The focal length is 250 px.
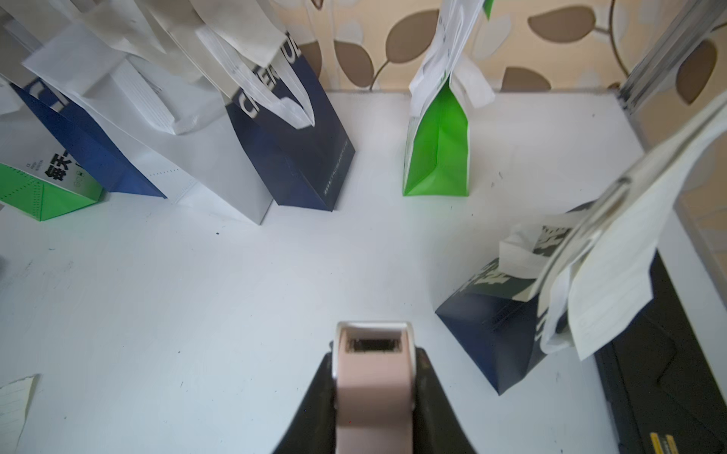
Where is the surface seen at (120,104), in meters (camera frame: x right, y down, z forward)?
(-0.267, -0.117, 0.272)

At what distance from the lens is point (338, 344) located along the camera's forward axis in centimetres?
7.3

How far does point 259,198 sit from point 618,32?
2.176ft

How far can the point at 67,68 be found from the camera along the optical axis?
0.791 feet

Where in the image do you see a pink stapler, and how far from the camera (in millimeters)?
(374, 394), 68 millimeters

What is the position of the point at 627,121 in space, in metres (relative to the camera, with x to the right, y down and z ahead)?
(0.458, -0.167, 0.451)

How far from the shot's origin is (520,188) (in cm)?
39.9

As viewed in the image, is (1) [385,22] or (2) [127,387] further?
(1) [385,22]

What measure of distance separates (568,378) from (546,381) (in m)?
0.02

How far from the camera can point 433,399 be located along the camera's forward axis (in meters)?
0.06

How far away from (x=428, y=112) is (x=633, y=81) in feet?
1.55

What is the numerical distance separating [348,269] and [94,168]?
0.43m

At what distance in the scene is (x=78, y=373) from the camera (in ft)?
1.06

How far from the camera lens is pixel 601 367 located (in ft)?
0.85

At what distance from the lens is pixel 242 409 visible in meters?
0.29

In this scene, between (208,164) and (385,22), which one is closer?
(208,164)

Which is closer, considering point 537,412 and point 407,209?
point 537,412

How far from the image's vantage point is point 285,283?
357 millimetres
